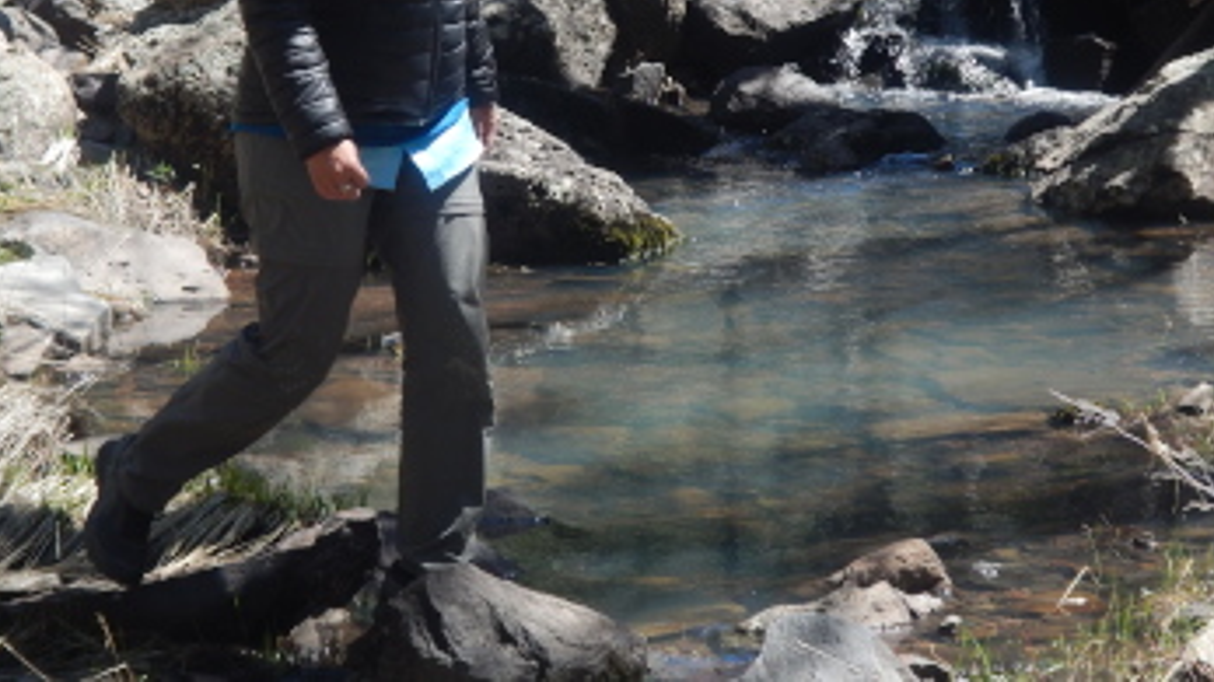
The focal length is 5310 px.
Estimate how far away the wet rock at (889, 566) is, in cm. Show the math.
Edge pixels: (829, 577), (951, 587)
Real span ≈ 20.9 cm
Span in pixels = √((951 − 829)² + (587 − 577)²) = 122 px
Distance from the camera = focal length × real span ÷ span in pixels = 5310 × 20.9 ÷ 122 = 909.7 cm
